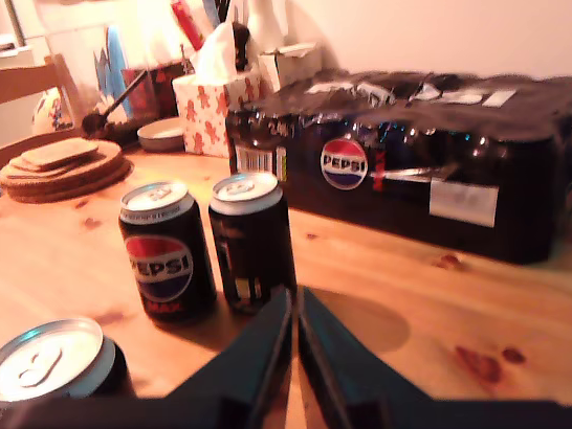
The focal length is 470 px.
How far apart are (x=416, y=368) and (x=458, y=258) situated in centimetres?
15.0

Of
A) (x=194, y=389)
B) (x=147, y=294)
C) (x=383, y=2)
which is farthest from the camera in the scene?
(x=383, y=2)

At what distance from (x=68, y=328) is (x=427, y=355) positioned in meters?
0.245

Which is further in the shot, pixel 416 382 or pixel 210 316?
pixel 210 316

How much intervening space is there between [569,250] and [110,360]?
1.358ft

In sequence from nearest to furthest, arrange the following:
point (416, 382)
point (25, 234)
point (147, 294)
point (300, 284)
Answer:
point (416, 382) < point (147, 294) < point (300, 284) < point (25, 234)

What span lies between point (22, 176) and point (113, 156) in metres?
0.131

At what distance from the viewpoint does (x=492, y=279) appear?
42.2 centimetres

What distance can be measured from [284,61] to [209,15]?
0.157 meters

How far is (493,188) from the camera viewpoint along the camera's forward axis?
16.52 inches

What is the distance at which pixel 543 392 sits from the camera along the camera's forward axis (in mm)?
313

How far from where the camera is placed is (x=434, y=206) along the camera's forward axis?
0.462 meters

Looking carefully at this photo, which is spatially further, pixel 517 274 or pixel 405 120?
pixel 405 120

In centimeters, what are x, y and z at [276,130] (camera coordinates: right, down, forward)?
(-1.2, -9.9, 55.5)

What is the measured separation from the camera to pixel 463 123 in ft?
1.460

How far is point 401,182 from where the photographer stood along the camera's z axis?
1.555ft

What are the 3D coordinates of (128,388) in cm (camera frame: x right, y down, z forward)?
(-8.1, 8.9, 24.6)

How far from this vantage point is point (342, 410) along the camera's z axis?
7.7 centimetres

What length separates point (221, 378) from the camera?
0.084 m

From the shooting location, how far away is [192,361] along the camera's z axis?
373 mm

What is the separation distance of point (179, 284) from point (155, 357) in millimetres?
60

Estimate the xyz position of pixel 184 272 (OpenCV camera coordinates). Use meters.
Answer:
(-0.083, 0.048, 0.390)

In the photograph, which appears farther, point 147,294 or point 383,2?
point 383,2
